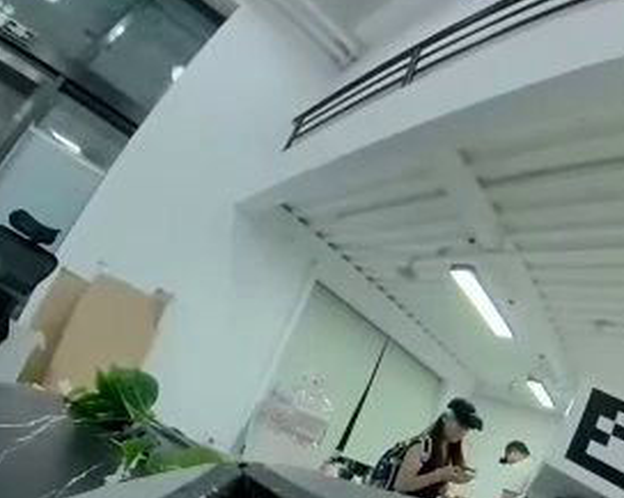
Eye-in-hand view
So how far away from us is the point at (99, 251) in this picture?

8.6 feet

How much distance lies between the point at (510, 400) and the point at (81, 315), point to point?

19.6 feet

How far does the camera sit from the point at (239, 141)?

11.5 feet

need distance the point at (196, 409) to the point at (152, 370)

1.9 feet

How much distance lies between the point at (239, 141) and the point at (99, 251), point to point?

5.9 feet

How far is the point at (310, 72) from where the picture was taken?

13.7 feet

